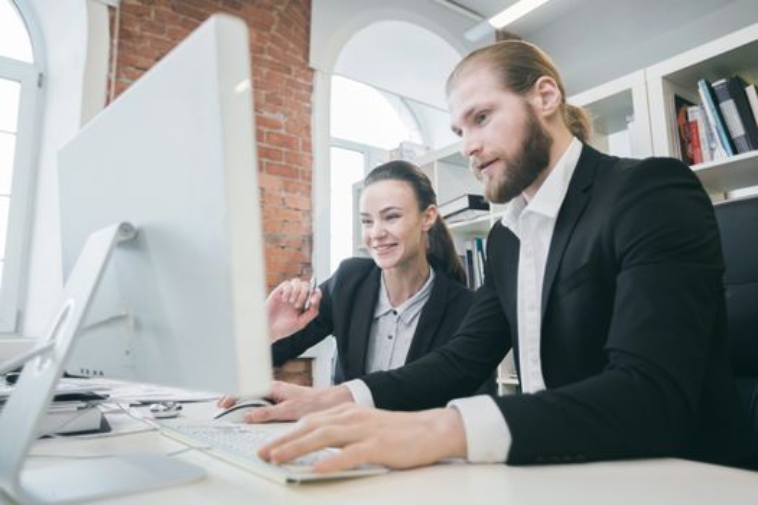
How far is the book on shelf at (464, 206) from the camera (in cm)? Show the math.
Edge pixels: (439, 211), (488, 202)
Real size ~ 25.5 cm
Apparent size = sqrt((488 - 439)**2 + (211 - 202)**2) = 50 px
Focal length ~ 530 px
Depth = focal length * real size / apparent size = 530 * 25.5 / 50 = 270.3 cm
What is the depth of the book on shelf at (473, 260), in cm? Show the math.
Edge pixels: (475, 237), (475, 290)
Real size ~ 26.9 cm
Apparent size = 290 - 237 = 53 px
Depth = focal length * real size / apparent size = 530 * 26.9 / 53 = 269.0 cm
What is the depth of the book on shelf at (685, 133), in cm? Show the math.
Edge pixels: (683, 97), (688, 164)
Real size ~ 26.0 cm
Apparent size = sqrt((688 - 683)**2 + (164 - 97)**2) = 67 px
Depth = focal length * real size / apparent size = 530 * 26.0 / 67 = 205.7 cm
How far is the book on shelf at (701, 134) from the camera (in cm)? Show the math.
Edge pixels: (698, 105), (705, 162)
Real size ~ 21.5 cm
Apparent size = sqrt((705 - 698)**2 + (162 - 105)**2) = 57 px
Depth = focal length * real size / apparent size = 530 * 21.5 / 57 = 199.9 cm
